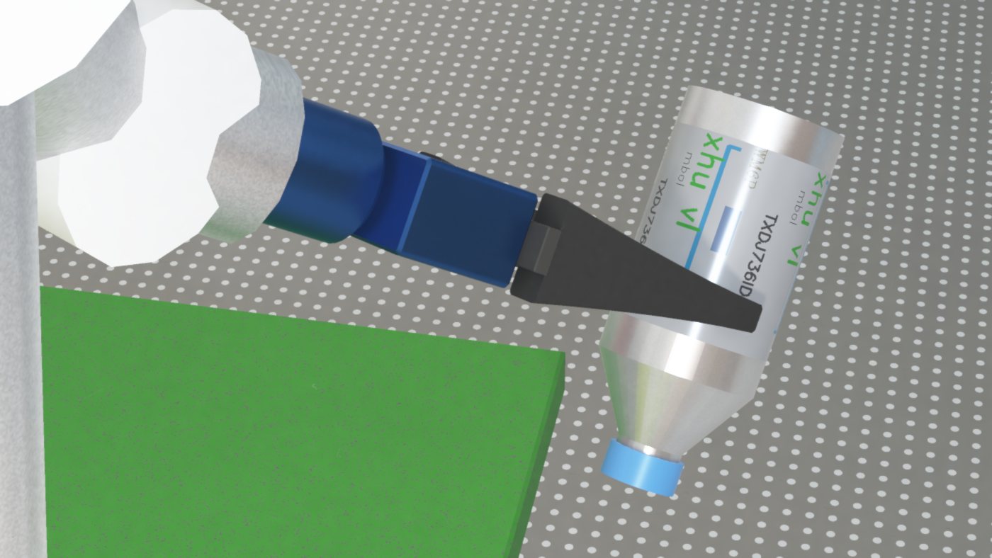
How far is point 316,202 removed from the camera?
0.742 metres

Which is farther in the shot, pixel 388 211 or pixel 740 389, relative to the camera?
pixel 740 389

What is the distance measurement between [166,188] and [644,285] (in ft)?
0.616

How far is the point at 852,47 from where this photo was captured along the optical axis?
2.906m

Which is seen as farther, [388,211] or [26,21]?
[388,211]

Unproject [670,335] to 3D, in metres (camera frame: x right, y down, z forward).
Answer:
(0.065, 0.021, 0.838)

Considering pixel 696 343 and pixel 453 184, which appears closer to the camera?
pixel 453 184

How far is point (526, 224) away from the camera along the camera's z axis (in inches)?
30.05

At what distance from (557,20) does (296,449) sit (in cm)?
189.7

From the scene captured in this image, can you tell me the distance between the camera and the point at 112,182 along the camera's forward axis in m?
0.673

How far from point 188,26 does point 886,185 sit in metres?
2.065

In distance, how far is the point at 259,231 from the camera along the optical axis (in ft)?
8.501

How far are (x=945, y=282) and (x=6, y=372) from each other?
2.083 m

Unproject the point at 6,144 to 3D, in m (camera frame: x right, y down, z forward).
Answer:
(-0.108, -0.030, 0.493)

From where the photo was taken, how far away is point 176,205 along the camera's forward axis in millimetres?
700

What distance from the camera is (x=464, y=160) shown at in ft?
8.873

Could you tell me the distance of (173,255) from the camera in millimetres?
2556
